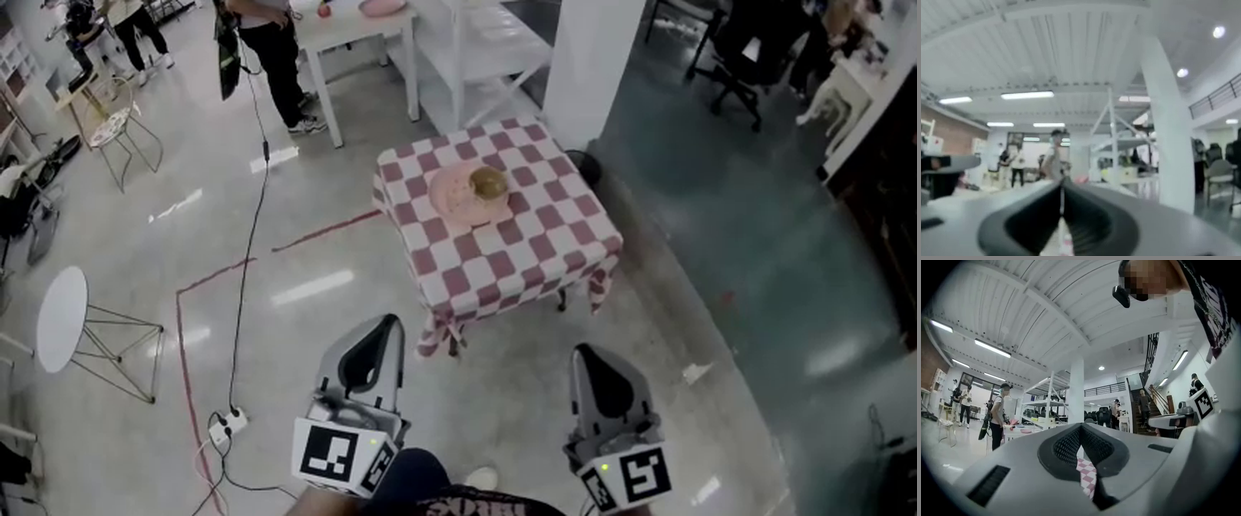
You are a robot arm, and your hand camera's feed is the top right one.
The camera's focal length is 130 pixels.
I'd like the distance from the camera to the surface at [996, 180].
Close to 3.07 m.
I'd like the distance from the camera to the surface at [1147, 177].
Close to 1.31 m.
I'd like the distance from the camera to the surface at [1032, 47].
Close to 1.80 m.
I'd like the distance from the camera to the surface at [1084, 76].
Close to 2.66 m.
